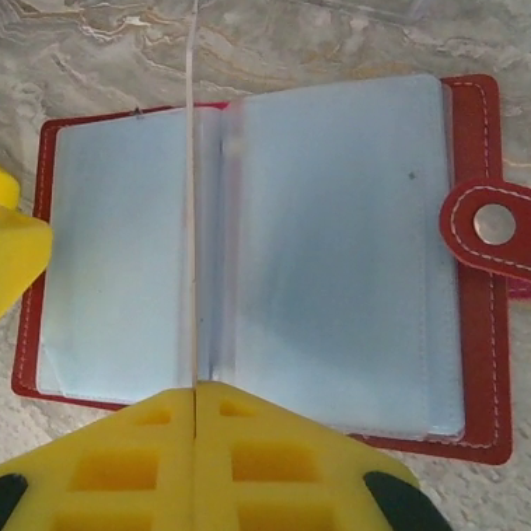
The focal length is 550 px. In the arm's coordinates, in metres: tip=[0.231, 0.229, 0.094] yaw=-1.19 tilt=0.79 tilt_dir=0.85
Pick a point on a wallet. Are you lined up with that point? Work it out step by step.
Wallet: pixel (341, 276)
Where the gripper would land, going straight down: (290, 386)
Gap right in the image: about 0.017 m
Gap up in the image: about 0.028 m
Image right, in the arm's axes = (cos(yaw), sin(yaw)) = (cos(-1.19), sin(-1.19)) = (0.372, -0.928)
Image up, in the arm's axes = (-sin(yaw), cos(yaw)) = (0.928, 0.372)
Move = gap right * image right + gap up * image up = 0.017 * (0.372, -0.928) + 0.028 * (0.928, 0.372) = (0.032, -0.005) m
Target = tip + move = (0.231, 0.229) + (0.032, -0.005) = (0.263, 0.224) m
Length of the move = sqrt(0.032^2 + (-0.005)^2) = 0.032 m
Lined up (within 0.02 m)? 0.032 >= 0.02, so no
